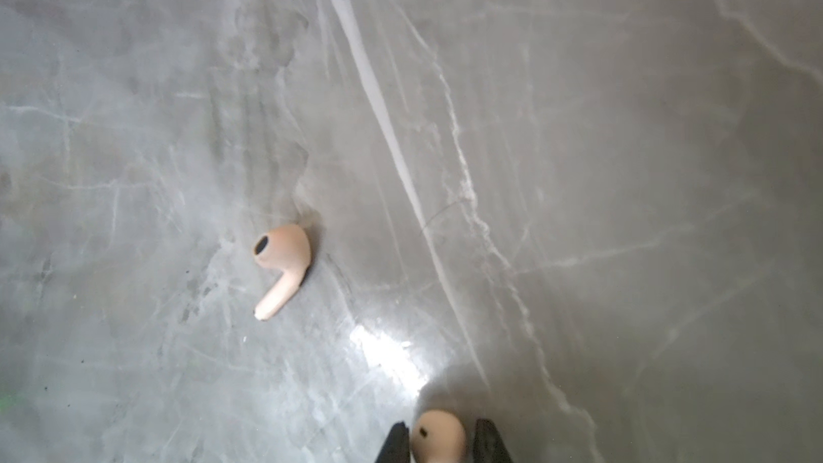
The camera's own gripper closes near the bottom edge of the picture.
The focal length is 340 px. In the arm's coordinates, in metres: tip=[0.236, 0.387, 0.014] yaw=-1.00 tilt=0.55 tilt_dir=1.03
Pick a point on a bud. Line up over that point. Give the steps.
Bud: at (438, 448)
Going straight down, the gripper lands at: (437, 442)
Gap right in the picture ≈ 0.001 m
Gap up in the picture ≈ 0.001 m
Picture right, in the arm's axes = (cos(yaw), sin(yaw)) = (cos(-1.00), sin(-1.00)) = (0.540, -0.841)
Picture up, in the arm's axes = (-sin(yaw), cos(yaw)) = (0.841, 0.540)
Move = gap right × picture right + gap up × picture up = 0.001 × (0.540, -0.841) + 0.001 × (0.841, 0.540) = (0.001, 0.000) m
New position = tip + move = (0.236, 0.387) + (0.001, 0.000) = (0.237, 0.387) m
Distance to move = √(0.001² + 0.000²) = 0.001 m
Already lined up (within 0.02 m)? 0.001 < 0.02, so yes
